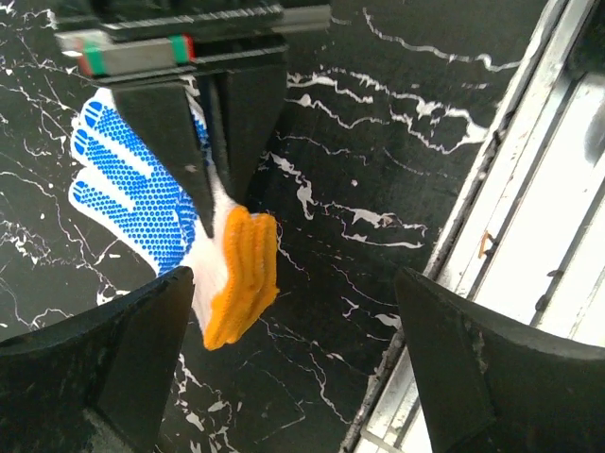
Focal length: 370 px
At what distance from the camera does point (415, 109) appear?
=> 19.8 cm.
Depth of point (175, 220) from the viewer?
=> 23.8 cm.
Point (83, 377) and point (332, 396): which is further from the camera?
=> Point (332, 396).
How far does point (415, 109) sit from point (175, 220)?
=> 15.8 cm.
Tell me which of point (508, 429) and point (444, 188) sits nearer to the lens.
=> Point (508, 429).
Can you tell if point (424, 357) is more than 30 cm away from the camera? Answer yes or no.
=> No.
